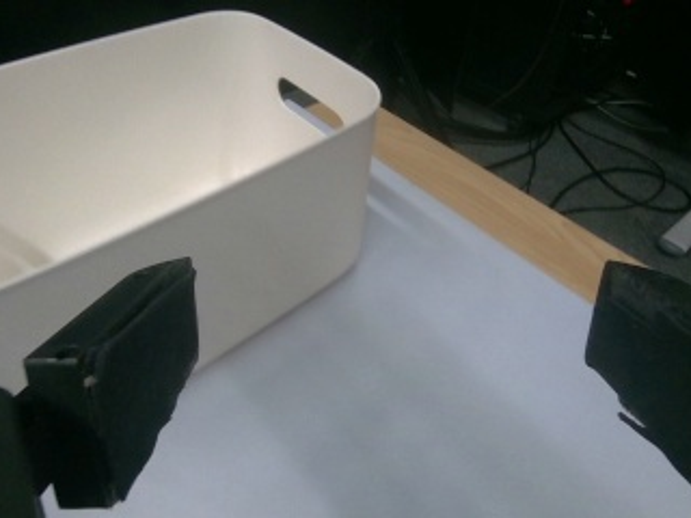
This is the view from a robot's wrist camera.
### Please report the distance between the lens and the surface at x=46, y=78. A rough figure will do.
31 centimetres

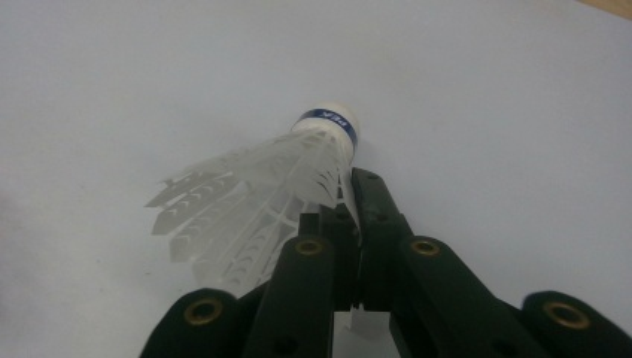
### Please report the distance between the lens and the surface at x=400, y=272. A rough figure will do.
7 centimetres

